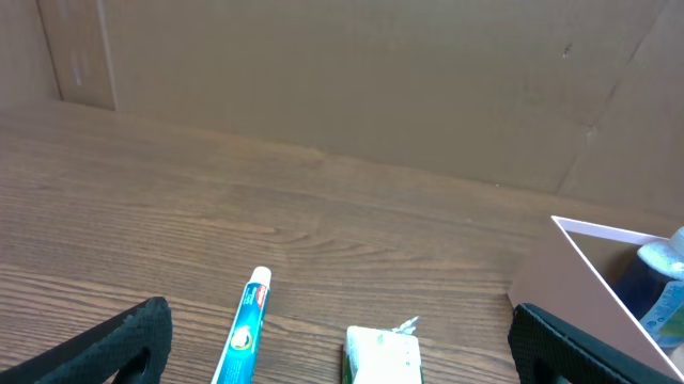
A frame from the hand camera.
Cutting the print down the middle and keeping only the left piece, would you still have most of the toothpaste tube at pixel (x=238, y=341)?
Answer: yes
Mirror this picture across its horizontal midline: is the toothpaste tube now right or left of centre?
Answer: left
